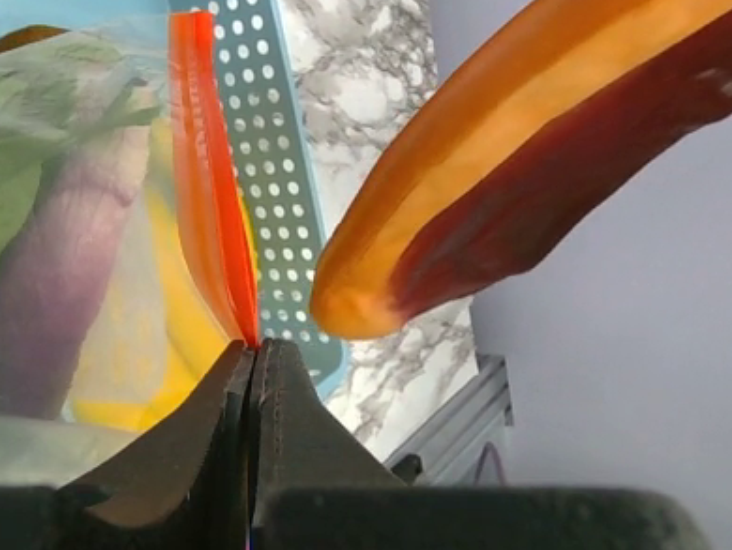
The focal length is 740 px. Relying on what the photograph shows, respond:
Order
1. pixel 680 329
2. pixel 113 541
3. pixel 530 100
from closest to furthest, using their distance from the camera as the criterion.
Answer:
pixel 113 541, pixel 530 100, pixel 680 329

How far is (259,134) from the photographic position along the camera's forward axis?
1.538 feet

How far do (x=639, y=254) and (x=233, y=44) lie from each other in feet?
1.594

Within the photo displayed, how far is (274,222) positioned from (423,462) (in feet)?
1.193

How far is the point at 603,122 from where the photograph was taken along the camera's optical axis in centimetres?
23.0

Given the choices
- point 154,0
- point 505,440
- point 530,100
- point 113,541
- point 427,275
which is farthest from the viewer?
point 505,440

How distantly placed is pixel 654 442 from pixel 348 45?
53.0 centimetres

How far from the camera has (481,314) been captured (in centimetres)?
88.4

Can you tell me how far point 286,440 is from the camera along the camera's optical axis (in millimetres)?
91

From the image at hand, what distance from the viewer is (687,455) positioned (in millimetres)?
805

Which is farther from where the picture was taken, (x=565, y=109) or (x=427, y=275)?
(x=427, y=275)

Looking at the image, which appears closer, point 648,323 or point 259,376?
point 259,376

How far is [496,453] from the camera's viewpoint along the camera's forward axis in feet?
2.939

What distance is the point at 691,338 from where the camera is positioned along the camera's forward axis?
762 millimetres

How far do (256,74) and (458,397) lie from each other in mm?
481

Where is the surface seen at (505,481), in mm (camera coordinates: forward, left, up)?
(917, -168, -251)

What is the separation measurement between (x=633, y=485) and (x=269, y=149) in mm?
612

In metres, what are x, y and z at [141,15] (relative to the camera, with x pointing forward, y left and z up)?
(0.449, 0.141, 0.163)

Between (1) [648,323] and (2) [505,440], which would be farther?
(2) [505,440]

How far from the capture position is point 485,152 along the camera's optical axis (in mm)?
231

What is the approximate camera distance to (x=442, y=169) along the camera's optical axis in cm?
23.4

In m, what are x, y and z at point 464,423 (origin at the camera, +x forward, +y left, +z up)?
(0.826, -0.107, -0.163)

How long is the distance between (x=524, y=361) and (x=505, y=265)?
0.611 meters
